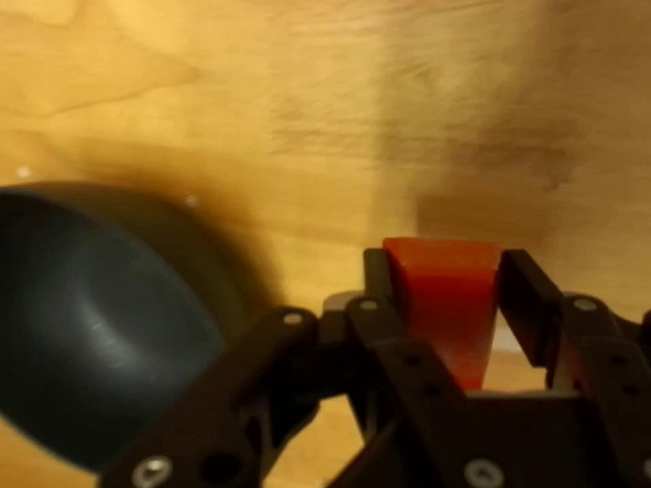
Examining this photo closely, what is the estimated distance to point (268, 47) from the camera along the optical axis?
22.0 centimetres

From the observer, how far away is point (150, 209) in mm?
232

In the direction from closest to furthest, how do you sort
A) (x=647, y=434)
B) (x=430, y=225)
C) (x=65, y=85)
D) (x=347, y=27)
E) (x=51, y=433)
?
(x=647, y=434), (x=347, y=27), (x=430, y=225), (x=65, y=85), (x=51, y=433)

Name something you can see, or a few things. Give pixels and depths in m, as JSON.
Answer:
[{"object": "orange block", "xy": [450, 314], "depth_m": 0.149}]

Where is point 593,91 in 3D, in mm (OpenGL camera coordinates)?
(103, 59, -185)

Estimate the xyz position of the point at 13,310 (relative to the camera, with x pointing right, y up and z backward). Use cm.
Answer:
(-17.5, -3.8, -29.4)

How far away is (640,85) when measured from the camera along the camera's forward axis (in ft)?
0.59

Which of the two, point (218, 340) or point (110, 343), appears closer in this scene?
point (218, 340)

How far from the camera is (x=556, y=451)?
7.9 centimetres

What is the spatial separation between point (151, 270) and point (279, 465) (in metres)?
0.15

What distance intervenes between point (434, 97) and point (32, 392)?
275mm

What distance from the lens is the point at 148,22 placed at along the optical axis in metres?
0.23

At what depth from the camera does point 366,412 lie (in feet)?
0.36

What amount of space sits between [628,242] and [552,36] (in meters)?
0.09

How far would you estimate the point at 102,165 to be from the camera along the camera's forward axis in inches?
10.78

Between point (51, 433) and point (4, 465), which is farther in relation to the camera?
point (4, 465)

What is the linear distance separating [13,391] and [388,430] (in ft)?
0.93

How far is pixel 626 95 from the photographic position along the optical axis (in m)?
0.18
